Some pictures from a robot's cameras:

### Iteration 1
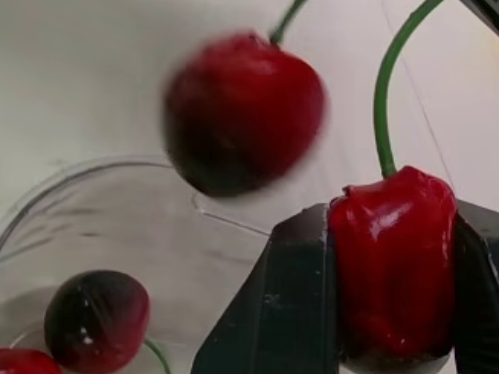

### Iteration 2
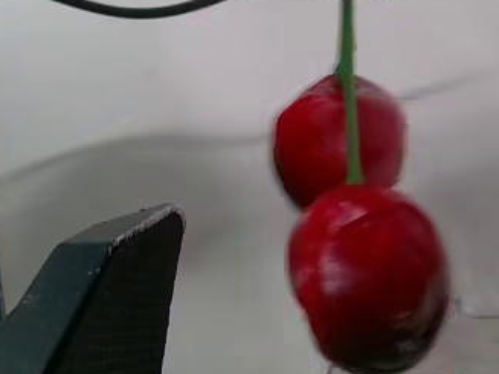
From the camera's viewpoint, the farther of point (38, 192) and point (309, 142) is point (38, 192).
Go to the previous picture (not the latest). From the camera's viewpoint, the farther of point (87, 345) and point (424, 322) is point (87, 345).
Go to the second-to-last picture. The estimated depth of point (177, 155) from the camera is 4.0 inches.
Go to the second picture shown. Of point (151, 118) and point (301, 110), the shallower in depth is point (301, 110).
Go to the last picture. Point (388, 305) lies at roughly 3.1 inches from the camera.
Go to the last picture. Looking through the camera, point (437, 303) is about 3.3 inches away.
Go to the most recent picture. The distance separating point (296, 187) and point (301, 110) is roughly 0.5 inches.
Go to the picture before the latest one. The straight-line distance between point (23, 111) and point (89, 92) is 1.0 inches.
